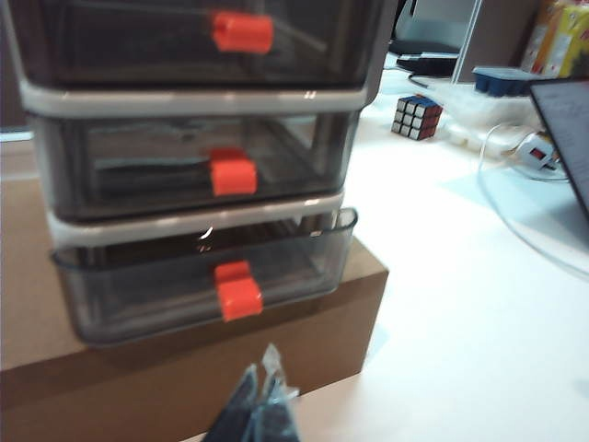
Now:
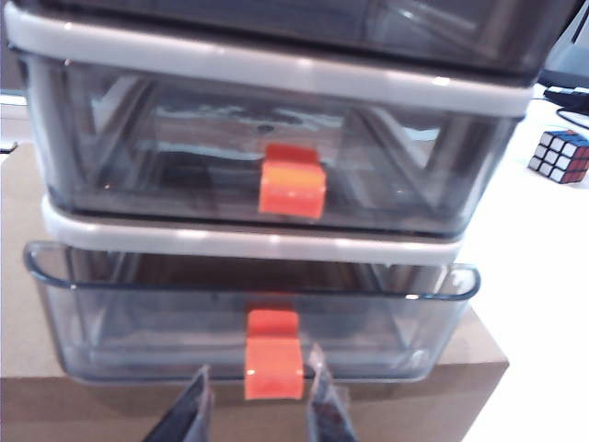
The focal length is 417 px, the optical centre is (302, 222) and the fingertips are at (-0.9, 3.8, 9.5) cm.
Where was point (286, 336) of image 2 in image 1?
[243, 277]
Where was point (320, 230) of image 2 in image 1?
[252, 202]
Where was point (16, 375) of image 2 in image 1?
[44, 358]
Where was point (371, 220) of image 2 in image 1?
[283, 189]
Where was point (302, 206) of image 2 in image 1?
[243, 187]
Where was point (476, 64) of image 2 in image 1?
[329, 81]
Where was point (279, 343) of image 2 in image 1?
[240, 282]
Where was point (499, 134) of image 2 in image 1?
[351, 121]
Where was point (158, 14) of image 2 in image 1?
[126, 80]
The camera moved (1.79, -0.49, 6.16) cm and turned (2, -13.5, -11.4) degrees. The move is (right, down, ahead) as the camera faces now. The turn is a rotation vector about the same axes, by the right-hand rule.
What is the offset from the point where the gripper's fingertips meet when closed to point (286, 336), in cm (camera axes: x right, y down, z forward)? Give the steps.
In image 1: (243, 277)
Lens distortion: small
Corrected for the turn = (243, 277) rotated by (-2, 13.5, 11.4) degrees = (330, 288)
Parallax in y = 288 - 336 = -48 px
Pixels from centre = 288 - 222 = 66 px
Depth = (focal length · move down - pixels from centre · move ahead) / parallax = (417 · (-0.49) - 66 · 6.16) / (-48) = (-204.33 - 406.56) / (-48) = -610.89 / (-48) = 12.7 cm
Right of the camera = (x - centre x) · depth / focal length = (286 - 302) · 12.7 / 417 = -0.5 cm
Down from the camera = (y - centre y) · depth / focal length = (336 - 222) · 12.7 / 417 = 3.5 cm
Offset = (right, down, depth) - fingertips = (-0.5, 3.5, 12.7) - (-0.9, 3.8, 9.5) = (0.4, -0.3, 3.2) cm
Would the fingertips close on that exact spot? no
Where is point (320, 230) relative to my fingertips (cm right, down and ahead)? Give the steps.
In image 1: (252, 202)
Lens distortion: small
Corrected for the turn = (252, 202) rotated by (-2, 13.5, 11.4) degrees = (354, 217)
Parallax in x = 354 - 320 = 34 px
Pixels from centre = 354 - 302 = 52 px
Depth = (focal length · move right - pixels from centre · move ahead) / parallax = (417 · 1.79 - 52 · 6.16) / 34 = (746.43 - 320.32) / 34 = 426.11 / 34 = 12.5 cm
Right of the camera = (x - centre x) · depth / focal length = (320 - 302) · 12.5 / 417 = 0.5 cm
Down from the camera = (y - centre y) · depth / focal length = (230 - 222) · 12.5 / 417 = 0.2 cm
Offset = (right, down, depth) - fingertips = (0.5, 0.2, 12.5) - (-0.9, 3.8, 9.5) = (1.4, -3.6, 3.0) cm
Would the fingertips close on that exact spot? no
